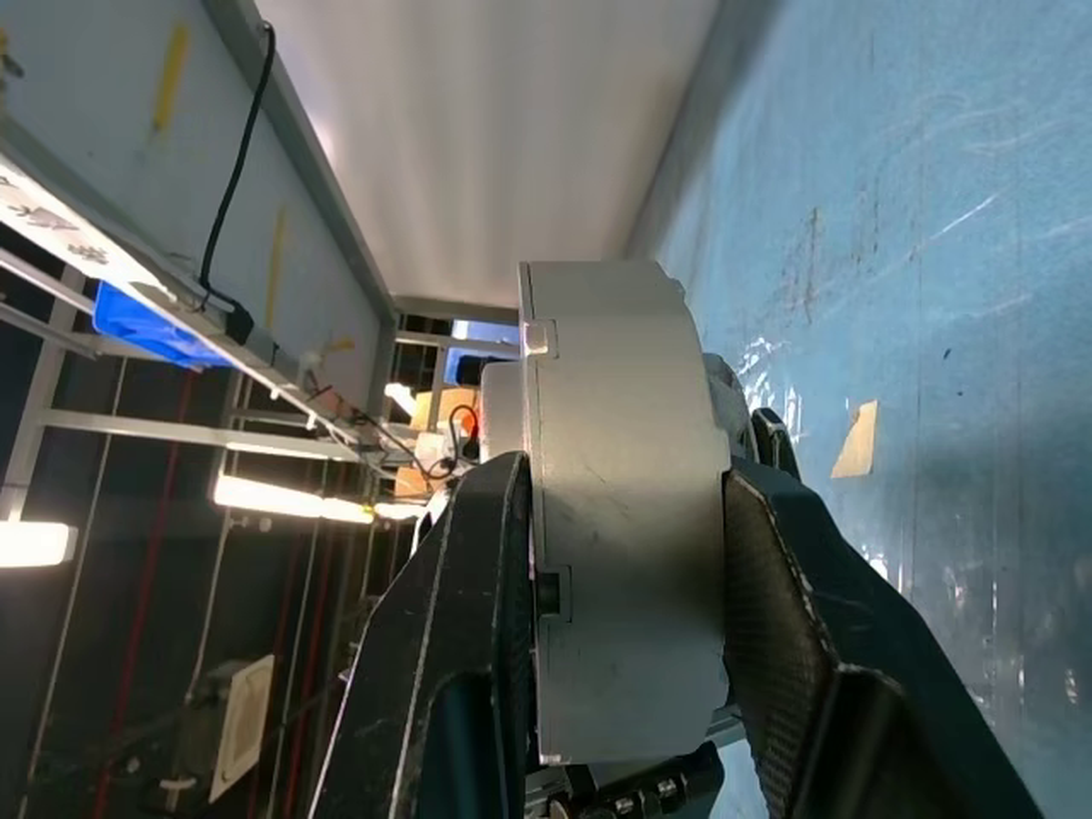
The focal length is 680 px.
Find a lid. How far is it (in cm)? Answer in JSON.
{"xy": [589, 514], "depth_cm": 8.6}
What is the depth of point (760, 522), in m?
0.074
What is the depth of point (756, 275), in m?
0.395
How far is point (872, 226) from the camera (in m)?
0.256
